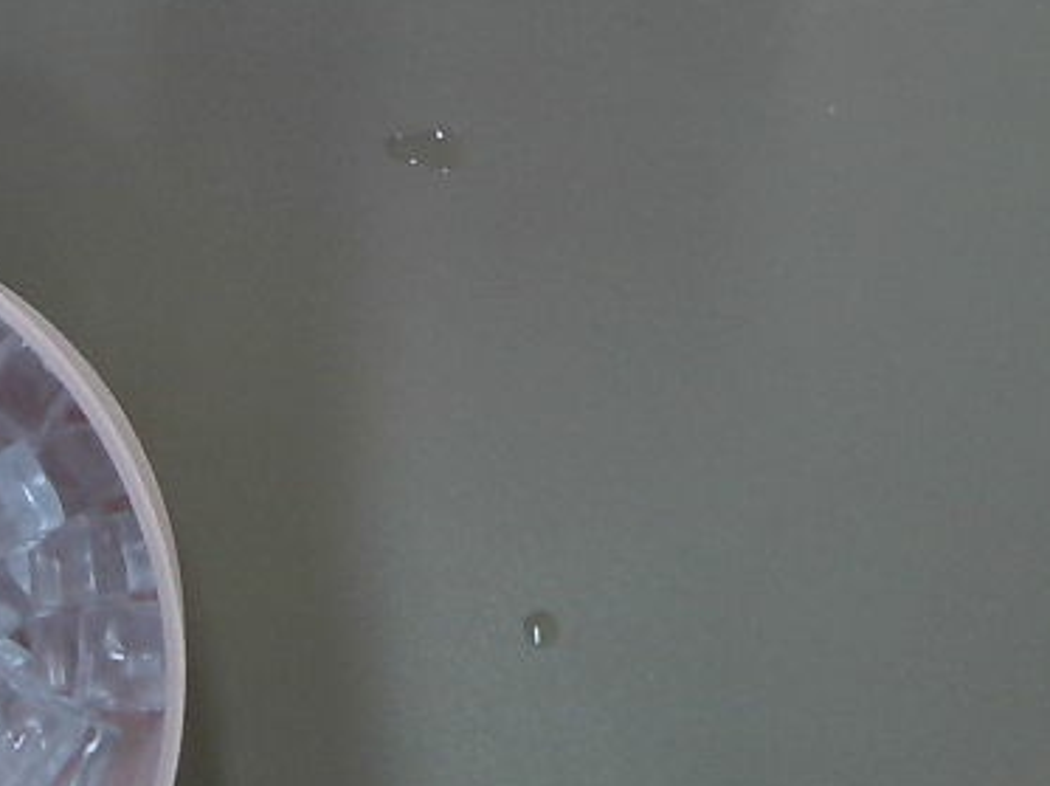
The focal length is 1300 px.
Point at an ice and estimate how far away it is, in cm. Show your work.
Position in the image: (119, 632)
Endpoints: (122, 604), (122, 708)
Size in pixels = 708 - 604 = 104 px
Physical size: about 2.4 cm
Depth = focal length * physical size / size in pixels = 1300 * 2.4 / 104 = 30.0 cm
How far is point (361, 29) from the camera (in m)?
0.361
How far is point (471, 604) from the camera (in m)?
0.358
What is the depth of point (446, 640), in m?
0.358
